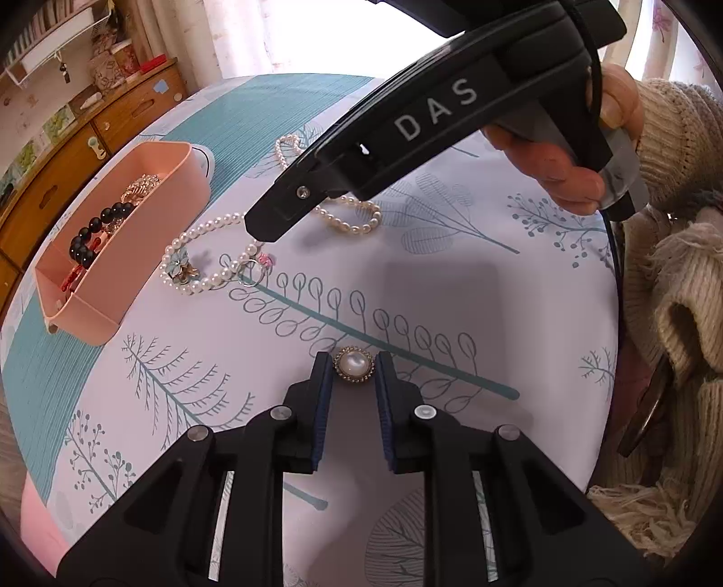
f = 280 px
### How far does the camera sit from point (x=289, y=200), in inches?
about 4.2 in

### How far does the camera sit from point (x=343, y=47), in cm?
about 36.6 cm

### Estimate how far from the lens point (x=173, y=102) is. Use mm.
about 644 mm

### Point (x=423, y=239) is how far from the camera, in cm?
about 16.6 cm

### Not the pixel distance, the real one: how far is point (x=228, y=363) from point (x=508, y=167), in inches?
about 10.2 in

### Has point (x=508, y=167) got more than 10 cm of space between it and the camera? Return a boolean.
true

